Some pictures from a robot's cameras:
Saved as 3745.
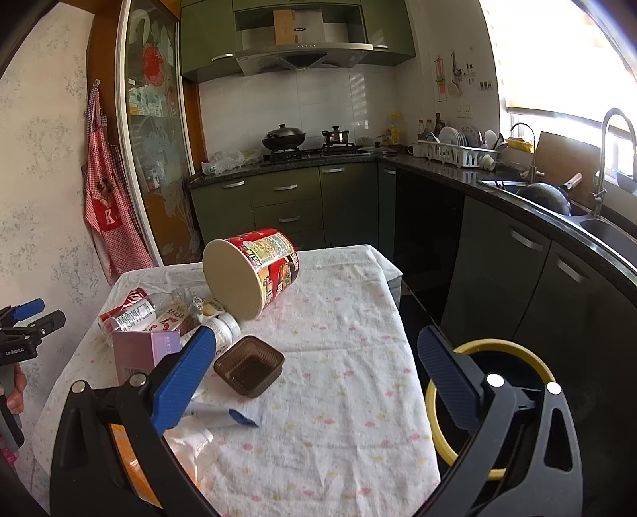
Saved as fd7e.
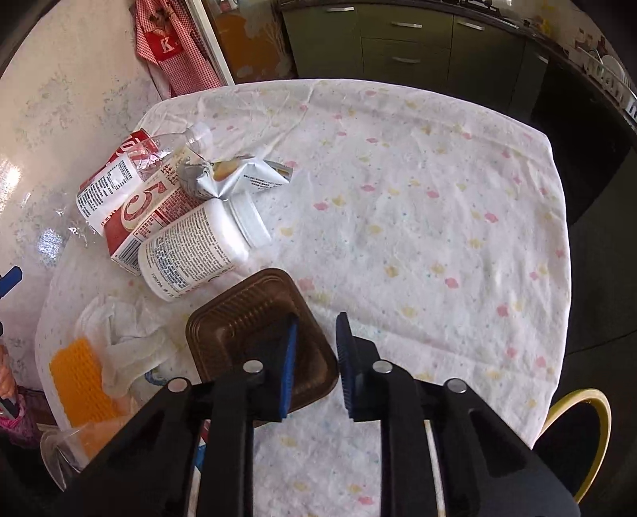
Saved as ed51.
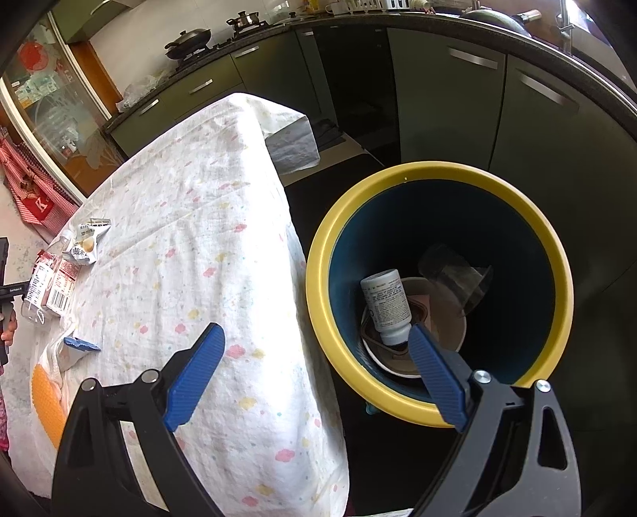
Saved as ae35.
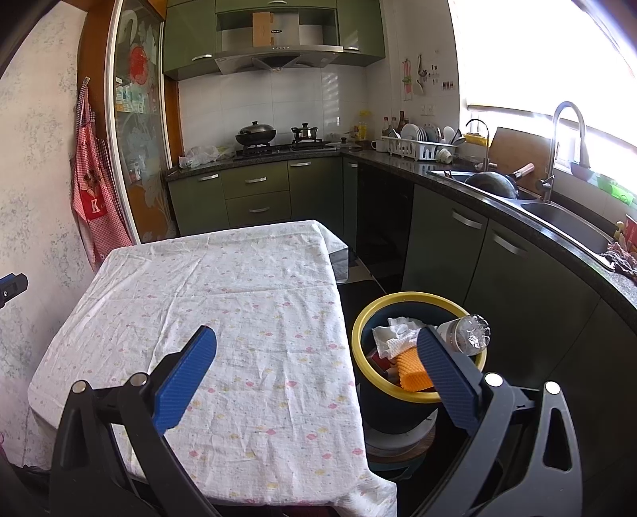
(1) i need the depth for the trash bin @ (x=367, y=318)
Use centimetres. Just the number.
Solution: 41.7
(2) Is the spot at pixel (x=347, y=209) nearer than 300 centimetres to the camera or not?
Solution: yep
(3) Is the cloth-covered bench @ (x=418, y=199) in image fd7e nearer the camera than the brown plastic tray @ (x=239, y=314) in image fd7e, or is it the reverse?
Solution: brown plastic tray
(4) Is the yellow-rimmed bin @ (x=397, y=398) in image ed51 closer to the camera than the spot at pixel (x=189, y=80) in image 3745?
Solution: yep
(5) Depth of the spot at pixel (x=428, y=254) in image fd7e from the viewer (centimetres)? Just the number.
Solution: 14.5
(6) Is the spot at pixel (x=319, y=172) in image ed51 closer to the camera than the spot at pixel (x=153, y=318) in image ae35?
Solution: nope
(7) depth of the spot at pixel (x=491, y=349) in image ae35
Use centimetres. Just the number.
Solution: 59.3
